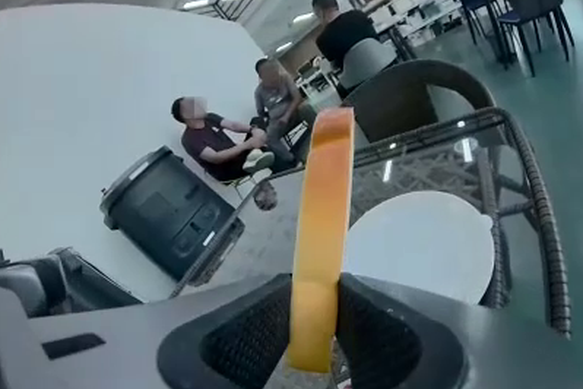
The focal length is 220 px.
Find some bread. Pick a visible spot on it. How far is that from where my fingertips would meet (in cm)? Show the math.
Where the fingertips would meet: pixel (298, 271), depth ≈ 10.7 cm
Bread: pixel (320, 218), depth ≈ 10.6 cm
Ahead = object depth - fingertip depth = 10.6 - 10.7 = -0.1 cm
Right of the fingertips ≈ 1.1 cm
Down from the fingertips ≈ -2.8 cm
Total distance = √(ahead² + right² + down²) = √((-0.1)² + 1.1² + (-2.8)²) = 3.0 cm
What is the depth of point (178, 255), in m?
1.082
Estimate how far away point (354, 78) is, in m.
1.549
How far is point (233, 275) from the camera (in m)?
0.383
